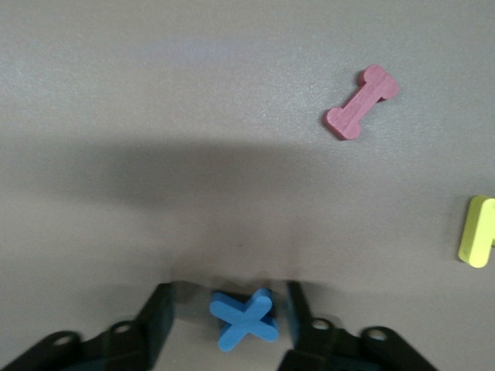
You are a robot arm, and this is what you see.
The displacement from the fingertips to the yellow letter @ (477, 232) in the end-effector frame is 0.12 m right, 0.04 m up and 0.02 m back.
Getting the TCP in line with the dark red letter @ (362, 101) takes 0.06 m right and 0.10 m up.
